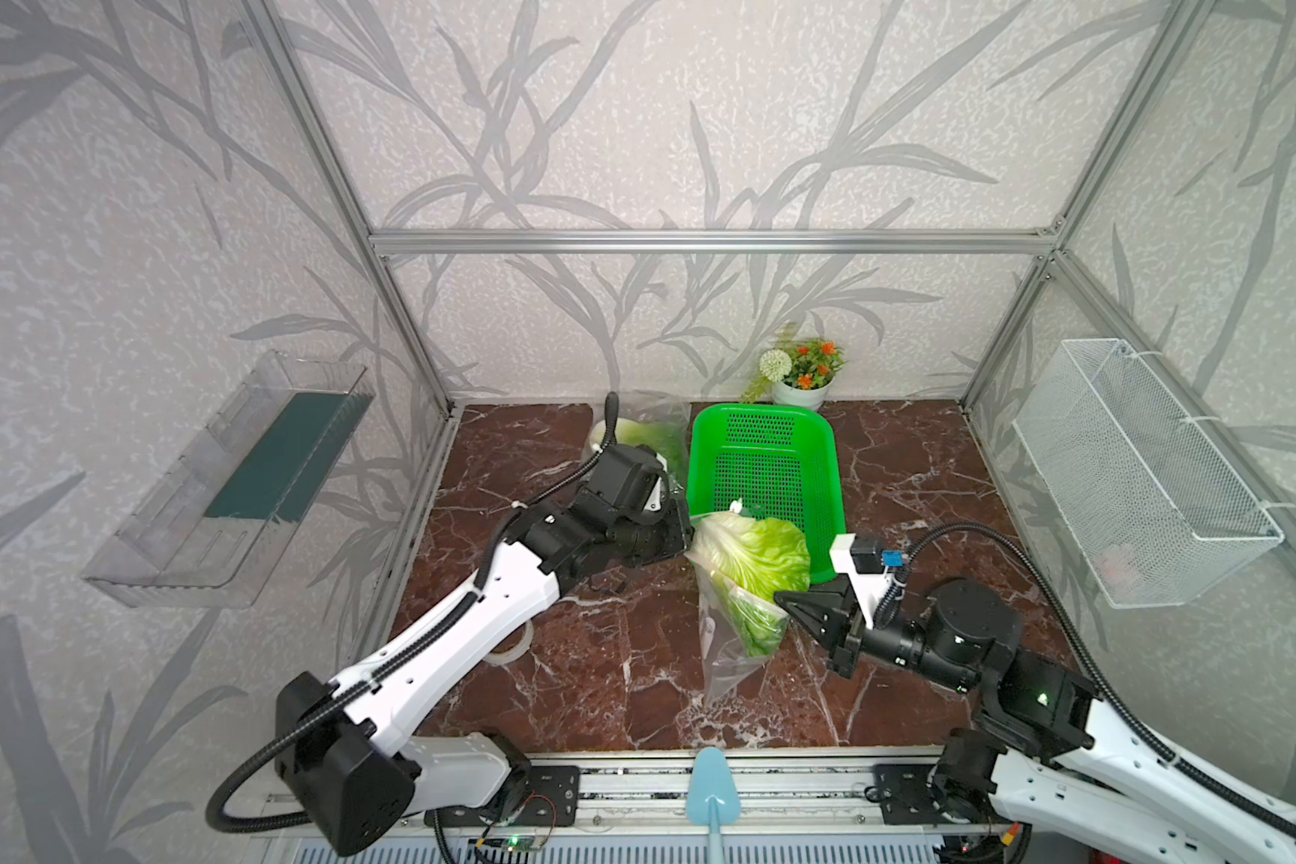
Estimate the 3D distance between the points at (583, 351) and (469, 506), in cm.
39.1
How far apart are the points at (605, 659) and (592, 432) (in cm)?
44.4
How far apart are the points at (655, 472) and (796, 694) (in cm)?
47.6
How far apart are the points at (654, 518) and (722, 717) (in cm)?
36.8
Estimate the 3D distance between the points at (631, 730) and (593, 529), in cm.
42.8
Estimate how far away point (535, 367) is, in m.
1.201
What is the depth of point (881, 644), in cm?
55.0
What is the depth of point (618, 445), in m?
0.596
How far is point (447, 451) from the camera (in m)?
1.163
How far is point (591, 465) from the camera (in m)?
0.576
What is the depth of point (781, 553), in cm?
61.8
